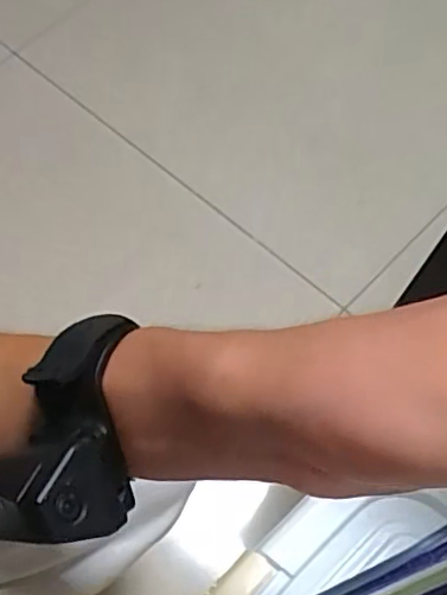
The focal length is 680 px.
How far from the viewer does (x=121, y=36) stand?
1.106 meters

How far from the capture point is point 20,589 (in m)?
0.408

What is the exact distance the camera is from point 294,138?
3.457ft

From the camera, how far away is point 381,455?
17.6 cm

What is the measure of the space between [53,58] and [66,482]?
928mm

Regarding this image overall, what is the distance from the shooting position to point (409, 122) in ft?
3.420

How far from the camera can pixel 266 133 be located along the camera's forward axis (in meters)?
1.063

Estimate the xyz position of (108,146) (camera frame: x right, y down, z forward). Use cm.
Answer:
(-15.5, -19.0, 91.4)

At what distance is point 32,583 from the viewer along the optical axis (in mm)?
408

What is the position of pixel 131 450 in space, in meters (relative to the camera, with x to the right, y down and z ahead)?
(-0.033, 0.055, 0.235)

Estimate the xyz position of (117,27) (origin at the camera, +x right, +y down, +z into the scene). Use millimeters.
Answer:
(-172, -406, 1119)

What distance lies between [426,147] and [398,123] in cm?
5.9

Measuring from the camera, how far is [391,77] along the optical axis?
1.136 metres

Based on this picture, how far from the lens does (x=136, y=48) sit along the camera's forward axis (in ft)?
3.624
